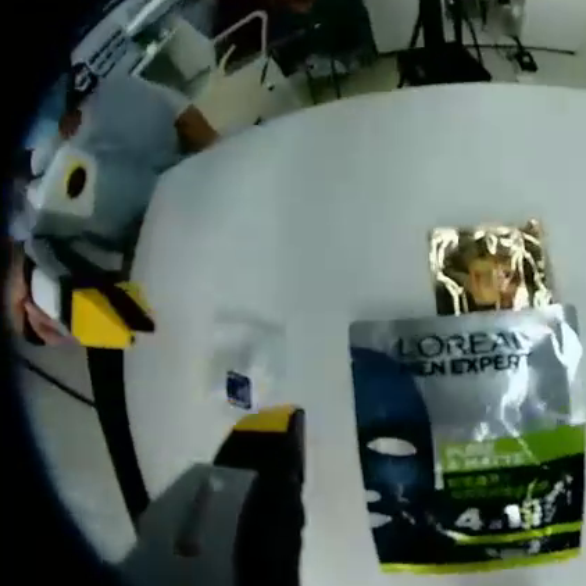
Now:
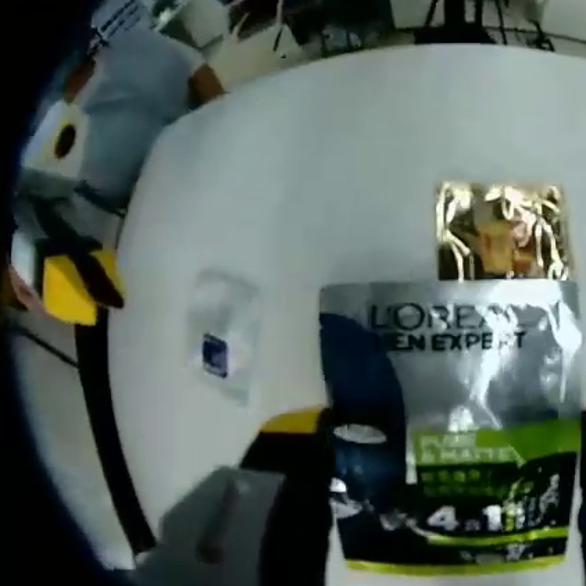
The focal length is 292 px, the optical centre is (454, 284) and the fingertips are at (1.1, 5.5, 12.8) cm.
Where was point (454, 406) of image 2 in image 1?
[474, 419]
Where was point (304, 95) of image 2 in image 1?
[298, 143]
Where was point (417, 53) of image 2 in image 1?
[402, 97]
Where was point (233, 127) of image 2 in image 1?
[233, 174]
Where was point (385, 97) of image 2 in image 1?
[376, 146]
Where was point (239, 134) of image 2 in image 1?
[240, 182]
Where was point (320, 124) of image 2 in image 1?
[318, 173]
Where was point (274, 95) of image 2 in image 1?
[270, 143]
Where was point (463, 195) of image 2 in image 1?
[451, 238]
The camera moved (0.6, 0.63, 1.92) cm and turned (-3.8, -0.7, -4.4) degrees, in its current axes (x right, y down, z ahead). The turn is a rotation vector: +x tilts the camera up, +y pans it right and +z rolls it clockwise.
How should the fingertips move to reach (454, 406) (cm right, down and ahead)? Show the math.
Match in image 1: (474, 419)
Lens distortion: small
With the camera's turn undone = (474, 419) rotated by (3.8, 0.7, 4.4) degrees = (468, 397)
Parallax in x = 468 - 454 = 14 px
Pixels from centre = 468 - 454 = 14 px
Depth = (focal length · move right - pixels from centre · move ahead) / parallax = (292 · 0.6 - 14 · 1.92) / 14 = (175.2 - 26.88) / 14 = 148.32 / 14 = 10.6 cm
Right of the camera ≈ 0.0 cm
Down from the camera ≈ 4.7 cm
Offset = (right, down, depth) - fingertips = (0.0, 4.7, 10.6) - (1.1, 5.5, 12.8) = (-1.1, -0.8, -2.2) cm
Would closing now pinch that exact spot? yes
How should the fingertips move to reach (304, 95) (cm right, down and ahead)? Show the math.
Match in image 1: (298, 143)
Lens distortion: too large to triangulate
Depth by eye ≈ 15.6 cm
Right of the camera ≈ -10.7 cm
Down from the camera ≈ -13.6 cm
Offset = (right, down, depth) - fingertips = (-10.7, -13.6, 15.6) - (1.1, 5.5, 12.8) = (-11.8, -19.1, 2.8) cm
Would closing now pinch that exact spot? no
